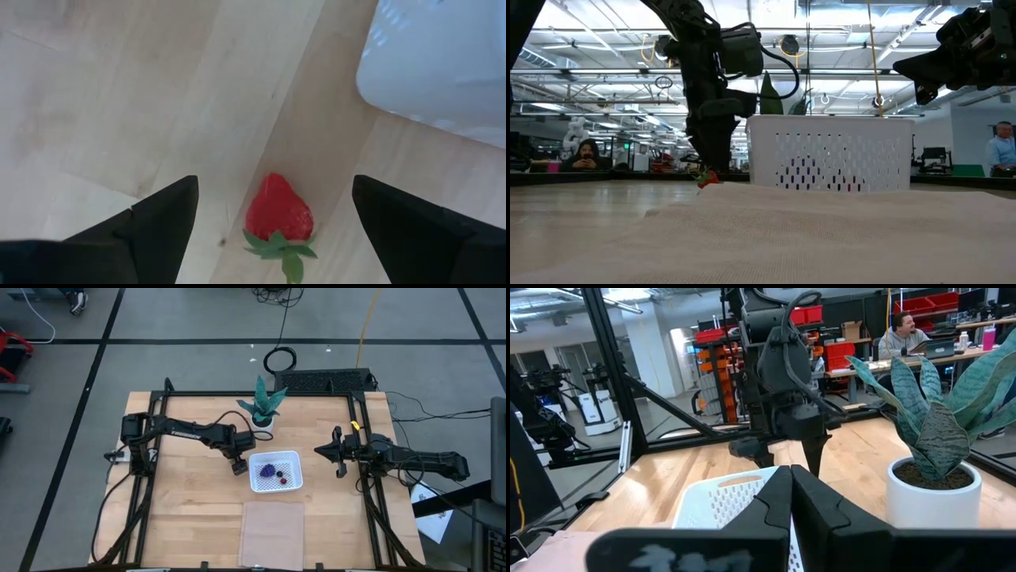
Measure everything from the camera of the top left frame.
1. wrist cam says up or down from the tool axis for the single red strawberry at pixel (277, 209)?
down
